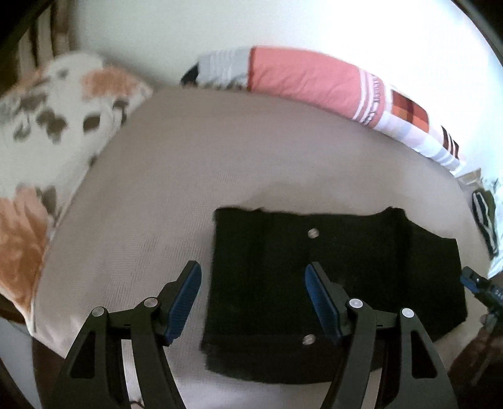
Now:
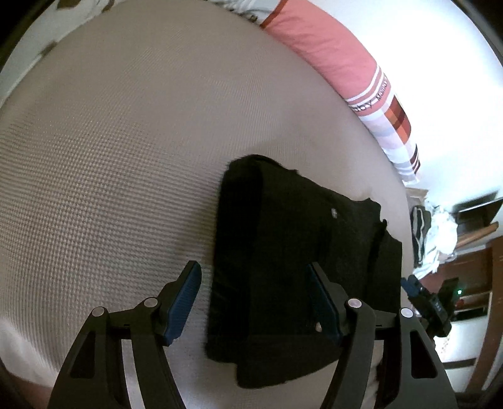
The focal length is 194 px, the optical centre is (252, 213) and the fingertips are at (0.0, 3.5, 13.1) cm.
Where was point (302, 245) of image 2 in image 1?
[279, 269]
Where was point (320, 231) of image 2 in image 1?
[296, 253]
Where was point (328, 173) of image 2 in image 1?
[345, 198]
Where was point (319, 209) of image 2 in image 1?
[298, 237]
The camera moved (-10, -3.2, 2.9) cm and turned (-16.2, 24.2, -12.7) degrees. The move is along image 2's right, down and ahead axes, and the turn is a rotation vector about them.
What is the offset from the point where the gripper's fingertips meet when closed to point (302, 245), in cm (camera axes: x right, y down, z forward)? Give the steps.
Match in image 1: (279, 269)
Lens distortion: small
Without the rotation = (279, 269) rotated by (16.2, -24.2, 12.7) degrees = (189, 209)
Shift in x = 189 − 302 = -113 px
Pixels from centre = 189 − 252 = -63 px
Depth = (focal length × move right − pixels from centre × move ahead) / shift = (194 × (-10) − (-63) × 2.9) / (-113) = (-1940 − (-182.7)) / (-113) = -1757.3 / (-113) = 15.6 cm
Right of the camera ≈ 4.2 cm
Down from the camera ≈ 2.6 cm
Offset = (right, down, depth) − fingertips = (4.2, 2.6, 15.6) − (0.0, 3.5, 13.1) = (4.2, -0.9, 2.5) cm
Would the fingertips close on that exact spot? no
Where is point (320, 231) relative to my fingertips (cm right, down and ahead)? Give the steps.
Match in image 1: (296, 253)
Lens distortion: small
Without the rotation = (296, 253) rotated by (16.2, -24.2, 12.7) degrees = (209, 197)
Shift in x = 209 − 320 = -111 px
Pixels from centre = 209 − 252 = -43 px
Depth = (focal length × move right − pixels from centre × move ahead) / shift = (194 × (-10) − (-43) × 2.9) / (-111) = (-1940 − (-124.7)) / (-111) = -1815.3 / (-111) = 16.4 cm
Right of the camera ≈ 6.0 cm
Down from the camera ≈ 1.5 cm
Offset = (right, down, depth) − fingertips = (6.0, 1.5, 16.4) − (0.0, 3.5, 13.1) = (6.0, -2.0, 3.3) cm
Would the fingertips close on that exact spot? no
